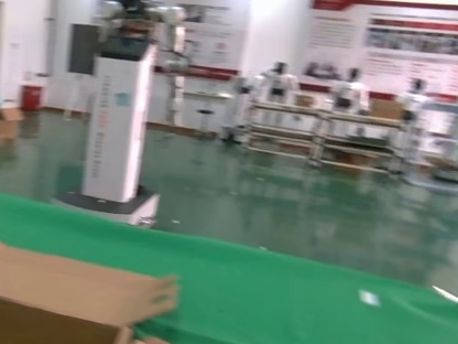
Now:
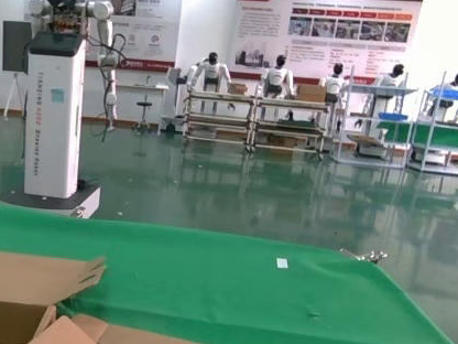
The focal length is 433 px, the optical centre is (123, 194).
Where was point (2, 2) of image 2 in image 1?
[72, 6]
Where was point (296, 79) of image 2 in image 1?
[370, 94]
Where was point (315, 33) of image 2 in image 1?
[395, 46]
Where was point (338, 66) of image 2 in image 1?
[418, 82]
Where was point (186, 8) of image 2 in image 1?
[256, 16]
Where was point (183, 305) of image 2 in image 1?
[261, 338]
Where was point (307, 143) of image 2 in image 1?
[378, 162]
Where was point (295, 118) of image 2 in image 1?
[366, 135]
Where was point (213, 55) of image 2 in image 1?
[280, 65]
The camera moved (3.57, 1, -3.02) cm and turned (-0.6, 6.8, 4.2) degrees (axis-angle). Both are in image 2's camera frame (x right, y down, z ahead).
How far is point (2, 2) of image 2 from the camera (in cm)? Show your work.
Match in image 1: (72, 6)
Lens distortion: small
With the camera's turn undone = (72, 6) rotated by (0.6, -6.8, -4.2) degrees = (4, 2)
Shift in x = 4 - 2 = 2 px, too small to triangulate
Estimated depth ~ 662.2 cm
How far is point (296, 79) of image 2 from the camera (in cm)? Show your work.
Match in image 1: (370, 94)
Lens distortion: small
With the camera's turn undone = (370, 94) rotated by (0.6, -6.8, -4.2) degrees = (299, 80)
Shift in x = 299 - 296 = 3 px, too small to triangulate
Estimated depth ~ 608.2 cm
